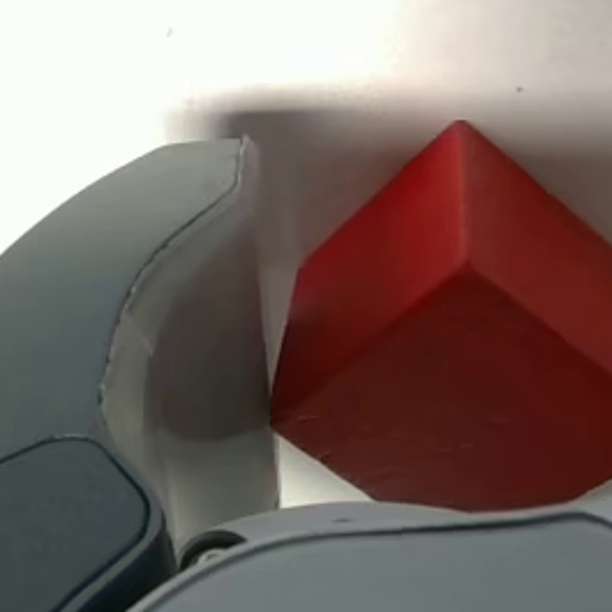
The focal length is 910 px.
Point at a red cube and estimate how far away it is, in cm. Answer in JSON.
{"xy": [474, 336], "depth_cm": 11.2}
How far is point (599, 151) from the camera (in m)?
0.140
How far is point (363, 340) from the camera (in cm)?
11.6
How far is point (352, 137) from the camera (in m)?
0.146
